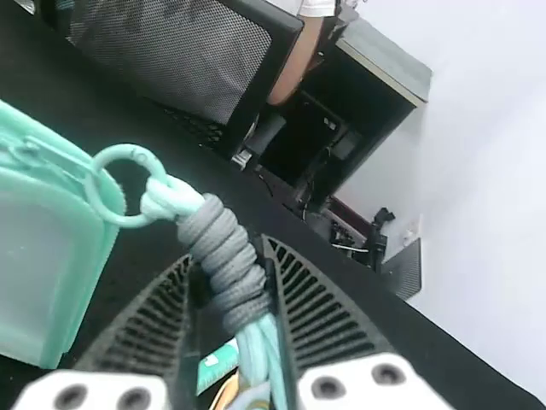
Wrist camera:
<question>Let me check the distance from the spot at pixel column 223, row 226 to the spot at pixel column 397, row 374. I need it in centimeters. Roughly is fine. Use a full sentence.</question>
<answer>The Euclidean distance from the spot at pixel column 223, row 226 to the spot at pixel column 397, row 374 measures 7 centimetres.</answer>
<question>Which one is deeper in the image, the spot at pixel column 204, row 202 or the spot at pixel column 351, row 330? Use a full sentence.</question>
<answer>In this photo, of the spot at pixel column 351, row 330 and the spot at pixel column 204, row 202, the more distant one is the spot at pixel column 204, row 202.</answer>
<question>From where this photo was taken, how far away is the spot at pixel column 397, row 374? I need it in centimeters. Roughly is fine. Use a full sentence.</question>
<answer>The depth of the spot at pixel column 397, row 374 is 8 centimetres.</answer>
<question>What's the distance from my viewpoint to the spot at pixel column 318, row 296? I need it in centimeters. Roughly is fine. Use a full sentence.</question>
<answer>In camera coordinates, the spot at pixel column 318, row 296 has a depth of 11 centimetres.</answer>
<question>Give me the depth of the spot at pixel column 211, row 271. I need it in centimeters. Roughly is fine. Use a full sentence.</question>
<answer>The spot at pixel column 211, row 271 sits 12 centimetres from the camera.</answer>
